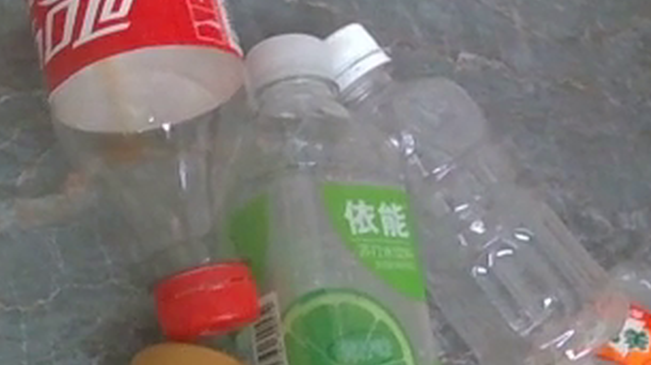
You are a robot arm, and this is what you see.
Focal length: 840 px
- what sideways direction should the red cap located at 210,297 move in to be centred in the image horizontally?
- right
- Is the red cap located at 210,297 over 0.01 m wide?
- yep
